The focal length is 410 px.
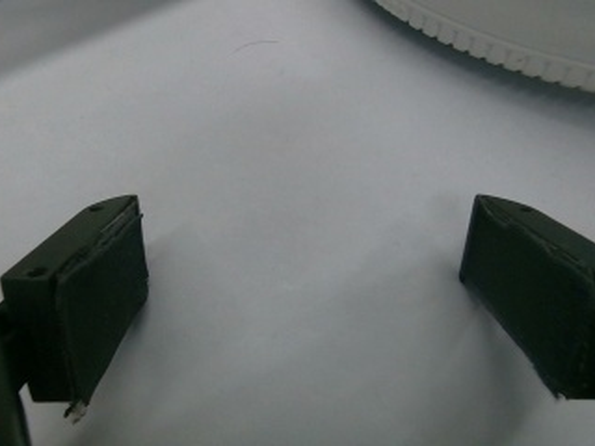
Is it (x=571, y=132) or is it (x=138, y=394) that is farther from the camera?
(x=571, y=132)

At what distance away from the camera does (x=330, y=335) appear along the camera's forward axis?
0.098 m

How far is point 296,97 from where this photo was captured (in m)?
0.130

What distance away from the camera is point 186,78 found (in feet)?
0.431

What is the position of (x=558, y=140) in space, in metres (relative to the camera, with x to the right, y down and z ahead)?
(0.080, -0.025, 0.127)

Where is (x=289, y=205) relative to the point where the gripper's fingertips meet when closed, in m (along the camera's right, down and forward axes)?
(-0.007, -0.007, 0.001)

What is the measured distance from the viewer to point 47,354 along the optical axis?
0.194 feet

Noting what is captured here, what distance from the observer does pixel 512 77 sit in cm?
13.8

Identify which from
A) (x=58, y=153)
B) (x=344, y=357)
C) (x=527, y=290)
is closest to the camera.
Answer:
(x=527, y=290)

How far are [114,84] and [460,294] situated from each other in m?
0.122

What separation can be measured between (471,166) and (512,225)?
0.053m

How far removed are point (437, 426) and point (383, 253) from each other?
0.042 meters

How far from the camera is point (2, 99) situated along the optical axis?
12.5cm

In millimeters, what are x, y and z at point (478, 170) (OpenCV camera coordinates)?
(53, -16, 121)

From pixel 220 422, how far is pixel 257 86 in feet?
0.324

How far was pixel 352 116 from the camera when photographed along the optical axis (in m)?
0.127

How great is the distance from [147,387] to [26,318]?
0.134 feet

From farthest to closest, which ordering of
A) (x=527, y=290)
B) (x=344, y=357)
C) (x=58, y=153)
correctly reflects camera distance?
(x=58, y=153)
(x=344, y=357)
(x=527, y=290)

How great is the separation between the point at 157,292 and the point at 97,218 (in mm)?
31

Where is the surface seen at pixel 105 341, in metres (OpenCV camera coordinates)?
(-0.035, 0.021, 0.071)

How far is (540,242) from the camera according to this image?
68mm

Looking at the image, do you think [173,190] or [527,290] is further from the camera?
[173,190]

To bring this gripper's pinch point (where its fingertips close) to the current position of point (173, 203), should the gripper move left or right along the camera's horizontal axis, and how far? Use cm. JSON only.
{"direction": "left", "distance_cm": 3.9}

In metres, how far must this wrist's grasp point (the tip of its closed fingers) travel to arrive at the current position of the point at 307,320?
0.025

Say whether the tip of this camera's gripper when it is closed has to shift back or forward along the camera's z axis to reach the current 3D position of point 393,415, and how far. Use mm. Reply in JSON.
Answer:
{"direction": "back", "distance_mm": 21}

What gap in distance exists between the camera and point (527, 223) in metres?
0.072
